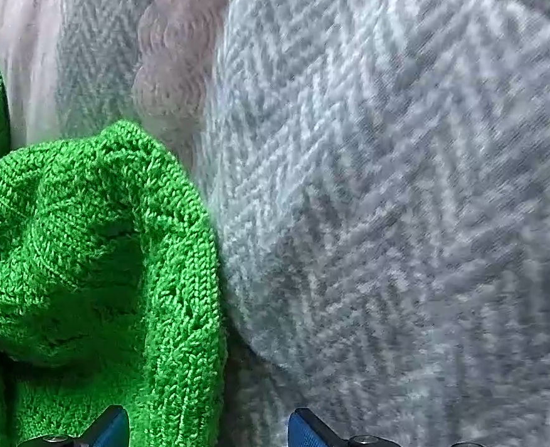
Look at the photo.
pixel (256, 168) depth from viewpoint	14.2 cm
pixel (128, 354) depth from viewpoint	18.9 cm
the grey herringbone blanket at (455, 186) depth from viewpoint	9.9 cm
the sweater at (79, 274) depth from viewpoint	17.8 cm
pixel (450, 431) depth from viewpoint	10.3 cm
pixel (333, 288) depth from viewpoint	12.4 cm
